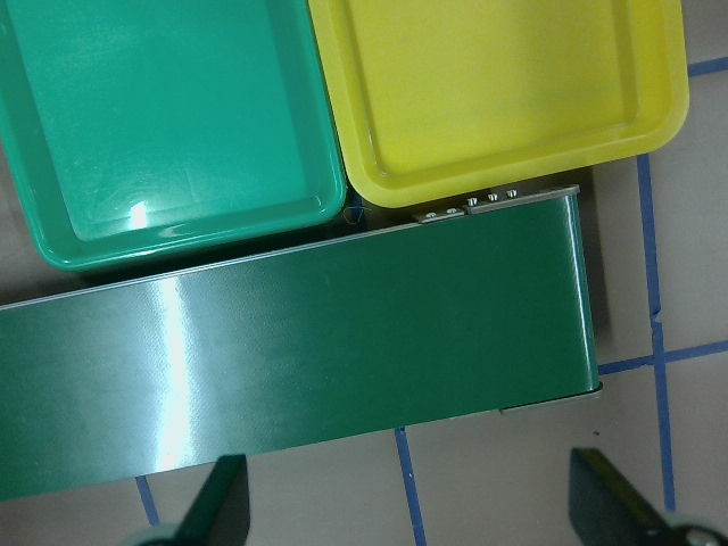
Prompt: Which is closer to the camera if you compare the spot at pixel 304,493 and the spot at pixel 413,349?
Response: spot at pixel 413,349

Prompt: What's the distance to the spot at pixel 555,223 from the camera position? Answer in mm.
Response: 371

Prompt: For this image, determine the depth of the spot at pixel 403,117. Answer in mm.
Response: 422

